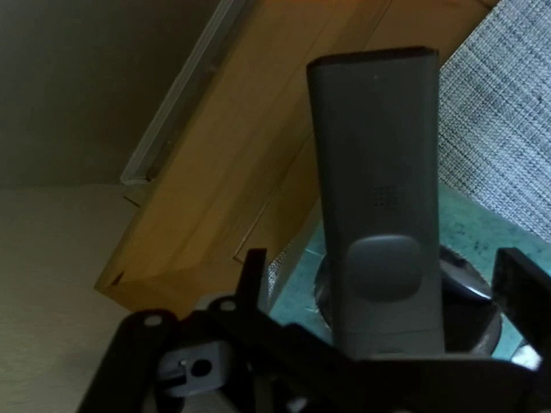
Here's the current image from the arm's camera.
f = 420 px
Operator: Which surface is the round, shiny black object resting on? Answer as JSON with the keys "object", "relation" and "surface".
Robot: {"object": "round shiny black object", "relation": "on", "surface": "green surface"}
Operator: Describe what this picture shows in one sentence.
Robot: A dark grey handheld device, like a cordless phone or remote, is seen at a black gripper, with a green surface, light wood and a grey woven fabric behind it.
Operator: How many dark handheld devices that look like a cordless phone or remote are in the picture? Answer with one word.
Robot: One
Operator: Determine the distance from the black remote near column 379, row 189 to the point at column 528, row 165. Give it in millimeters.
Robot: 204
Operator: Need to know if the black remote near column 379, row 189 is further from the camera than the point at column 190, row 202. Reply YES or NO.
Robot: NO
